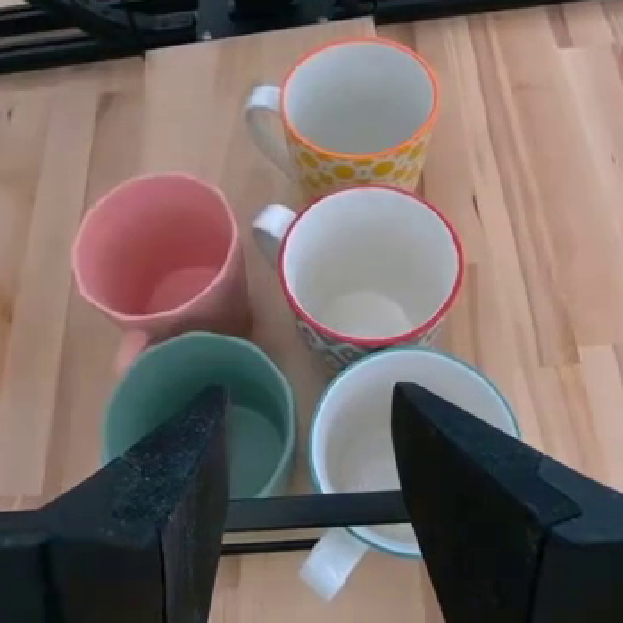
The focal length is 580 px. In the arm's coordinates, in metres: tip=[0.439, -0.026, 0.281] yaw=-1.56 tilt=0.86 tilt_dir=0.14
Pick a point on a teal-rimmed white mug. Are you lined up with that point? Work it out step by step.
Teal-rimmed white mug: pixel (352, 447)
Going straight down, the gripper lands at: (336, 498)
Offset right in the image: about 0.007 m
Offset up in the image: about 0.026 m
Image right, in the arm's axes = (cos(yaw), sin(yaw)) = (cos(-1.56), sin(-1.56)) = (0.011, -1.000)
Image up, in the arm's axes = (-sin(yaw), cos(yaw)) = (1.000, 0.011)
Move = offset right * image right + offset up * image up = 0.007 * (0.011, -1.000) + 0.026 * (1.000, 0.011) = (0.026, -0.007) m
New position = tip + move = (0.439, -0.026) + (0.026, -0.007) = (0.465, -0.033) m
Distance to move = sqrt(0.026^2 + (-0.007)^2) = 0.027 m
Lined up (within 0.02 m)? 0.027 >= 0.02, so no
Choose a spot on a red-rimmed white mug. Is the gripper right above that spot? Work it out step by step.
Red-rimmed white mug: pixel (365, 254)
Going straight down, the gripper lands at: (336, 498)
Offset right in the image: about 0.023 m
Offset up in the image: about 0.144 m
Image right, in the arm's axes = (cos(yaw), sin(yaw)) = (cos(-1.56), sin(-1.56)) = (0.011, -1.000)
Image up, in the arm's axes = (-sin(yaw), cos(yaw)) = (1.000, 0.011)
Move = offset right * image right + offset up * image up = 0.023 * (0.011, -1.000) + 0.144 * (1.000, 0.011) = (0.144, -0.021) m
New position = tip + move = (0.439, -0.026) + (0.144, -0.021) = (0.583, -0.047) m
Distance to move = sqrt(0.144^2 + (-0.021)^2) = 0.146 m
Lined up (within 0.02 m)? 0.146 >= 0.02, so no
